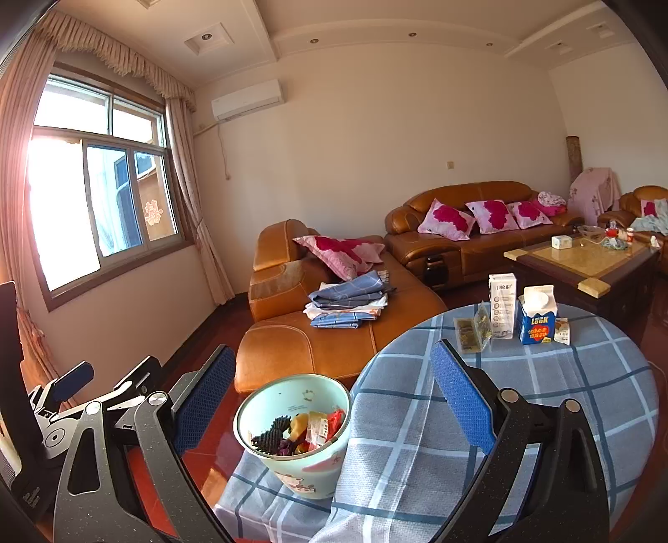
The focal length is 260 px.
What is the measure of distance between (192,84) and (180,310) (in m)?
2.625

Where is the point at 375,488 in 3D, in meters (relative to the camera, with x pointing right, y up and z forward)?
(0.054, -0.253, 0.223)

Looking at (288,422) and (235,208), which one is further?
(235,208)

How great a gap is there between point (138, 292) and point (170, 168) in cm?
141.7

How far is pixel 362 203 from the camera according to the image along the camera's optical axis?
8.893 ft

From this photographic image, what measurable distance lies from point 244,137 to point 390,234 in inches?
76.59

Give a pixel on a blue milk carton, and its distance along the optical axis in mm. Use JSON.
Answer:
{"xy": [537, 320], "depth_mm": 364}

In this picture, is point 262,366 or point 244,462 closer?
point 244,462

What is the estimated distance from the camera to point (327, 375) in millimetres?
943

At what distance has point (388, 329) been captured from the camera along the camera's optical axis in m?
1.024

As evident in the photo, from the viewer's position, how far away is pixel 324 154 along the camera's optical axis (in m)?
2.569

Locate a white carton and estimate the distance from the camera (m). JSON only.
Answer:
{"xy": [502, 305], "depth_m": 0.415}

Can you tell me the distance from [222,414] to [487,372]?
4.377ft

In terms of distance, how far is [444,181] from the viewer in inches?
103.54

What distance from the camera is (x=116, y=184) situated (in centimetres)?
142.9

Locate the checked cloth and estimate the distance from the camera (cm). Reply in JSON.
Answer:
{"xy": [418, 460], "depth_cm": 24.8}

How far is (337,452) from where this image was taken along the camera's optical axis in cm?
34.7

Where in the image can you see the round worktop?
(543,401)

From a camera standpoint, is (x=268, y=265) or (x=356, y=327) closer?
(x=356, y=327)

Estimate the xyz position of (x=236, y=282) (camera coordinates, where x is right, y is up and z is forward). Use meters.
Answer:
(-1.091, -0.092, 2.879)

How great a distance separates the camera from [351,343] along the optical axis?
1010 millimetres
